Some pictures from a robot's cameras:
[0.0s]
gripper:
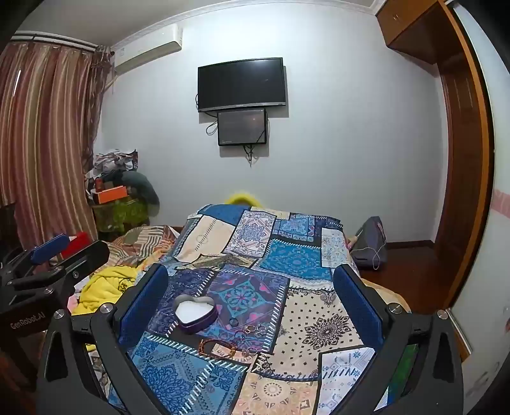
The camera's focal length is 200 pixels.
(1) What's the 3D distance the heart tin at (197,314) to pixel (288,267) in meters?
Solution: 0.382
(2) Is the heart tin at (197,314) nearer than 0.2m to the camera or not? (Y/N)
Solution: N
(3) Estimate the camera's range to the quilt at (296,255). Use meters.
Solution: 0.753
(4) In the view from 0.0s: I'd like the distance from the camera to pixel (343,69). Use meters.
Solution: 1.200
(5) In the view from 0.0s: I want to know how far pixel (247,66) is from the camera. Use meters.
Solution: 1.285
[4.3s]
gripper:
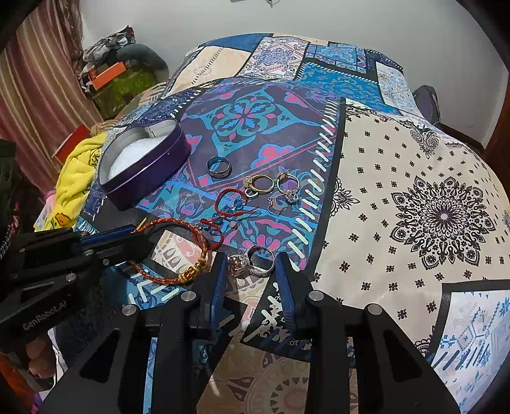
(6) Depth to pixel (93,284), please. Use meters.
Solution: 0.081
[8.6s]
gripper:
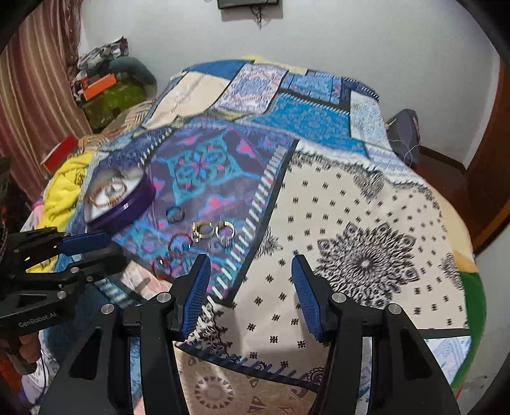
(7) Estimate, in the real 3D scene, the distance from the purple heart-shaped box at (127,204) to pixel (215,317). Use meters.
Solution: 0.151
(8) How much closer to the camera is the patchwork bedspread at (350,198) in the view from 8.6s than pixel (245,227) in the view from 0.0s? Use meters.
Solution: 0.711
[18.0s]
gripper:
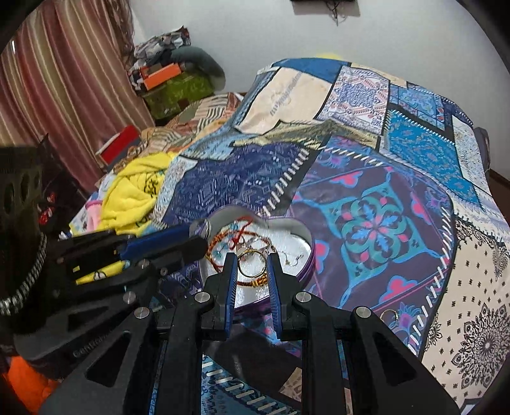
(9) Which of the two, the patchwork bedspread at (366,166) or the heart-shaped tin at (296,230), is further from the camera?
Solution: patchwork bedspread
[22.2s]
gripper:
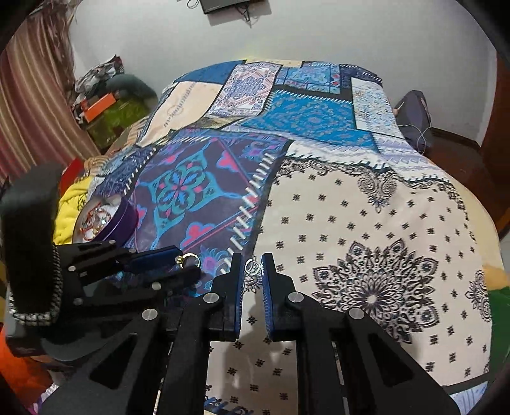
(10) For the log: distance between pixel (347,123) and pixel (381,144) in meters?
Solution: 0.104
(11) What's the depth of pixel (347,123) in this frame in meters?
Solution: 0.361
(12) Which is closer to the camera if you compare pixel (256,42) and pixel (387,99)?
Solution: pixel (387,99)
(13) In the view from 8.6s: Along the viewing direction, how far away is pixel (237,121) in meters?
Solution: 0.334
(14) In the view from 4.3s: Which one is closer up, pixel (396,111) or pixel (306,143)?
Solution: pixel (306,143)
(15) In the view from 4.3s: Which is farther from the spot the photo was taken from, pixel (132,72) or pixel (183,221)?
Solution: pixel (132,72)
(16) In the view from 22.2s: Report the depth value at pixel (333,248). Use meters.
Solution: 0.153
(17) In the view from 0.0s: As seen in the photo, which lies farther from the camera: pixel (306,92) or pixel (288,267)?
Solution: pixel (306,92)
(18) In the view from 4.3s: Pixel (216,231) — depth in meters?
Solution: 0.141
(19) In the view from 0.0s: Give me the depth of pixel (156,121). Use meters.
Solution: 1.611
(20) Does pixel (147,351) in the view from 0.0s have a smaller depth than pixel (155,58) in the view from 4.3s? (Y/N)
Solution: Y
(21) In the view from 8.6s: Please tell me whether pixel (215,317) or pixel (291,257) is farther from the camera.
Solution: pixel (291,257)
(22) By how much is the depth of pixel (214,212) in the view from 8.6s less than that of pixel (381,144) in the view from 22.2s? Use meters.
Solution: 0.075
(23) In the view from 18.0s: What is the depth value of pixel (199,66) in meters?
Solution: 1.201
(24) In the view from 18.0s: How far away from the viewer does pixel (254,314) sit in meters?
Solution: 0.141
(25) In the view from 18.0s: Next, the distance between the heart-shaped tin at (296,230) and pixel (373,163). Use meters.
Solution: 0.141
